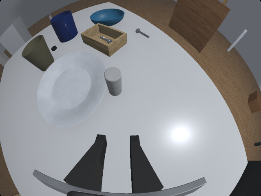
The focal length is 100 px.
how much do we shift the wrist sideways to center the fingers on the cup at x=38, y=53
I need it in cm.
left: 22.9 centimeters
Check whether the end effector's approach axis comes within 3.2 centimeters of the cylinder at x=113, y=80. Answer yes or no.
no
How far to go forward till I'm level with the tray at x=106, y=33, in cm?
approx. 27.7 centimeters
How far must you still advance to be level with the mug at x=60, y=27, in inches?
approx. 9.0 inches
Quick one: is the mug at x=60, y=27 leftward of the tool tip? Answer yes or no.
yes
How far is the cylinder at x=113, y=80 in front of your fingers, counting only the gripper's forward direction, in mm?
approx. 85 millimeters
